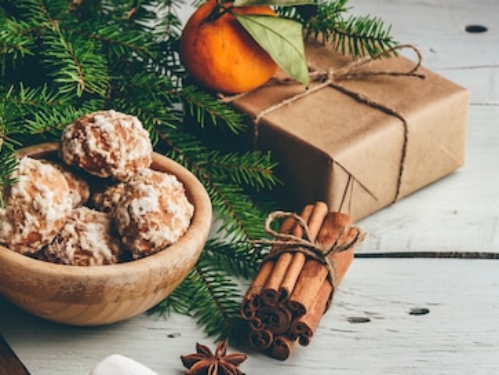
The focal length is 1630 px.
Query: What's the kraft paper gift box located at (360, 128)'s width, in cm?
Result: 9.7 cm
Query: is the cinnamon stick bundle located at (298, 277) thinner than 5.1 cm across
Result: Yes
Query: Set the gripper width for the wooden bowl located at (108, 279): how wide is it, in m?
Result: 0.084 m
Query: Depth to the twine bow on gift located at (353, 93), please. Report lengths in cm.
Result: 76.9 cm
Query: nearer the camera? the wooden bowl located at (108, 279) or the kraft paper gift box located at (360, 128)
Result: The wooden bowl
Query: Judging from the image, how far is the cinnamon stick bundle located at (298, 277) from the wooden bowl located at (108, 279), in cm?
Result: 9.1 cm
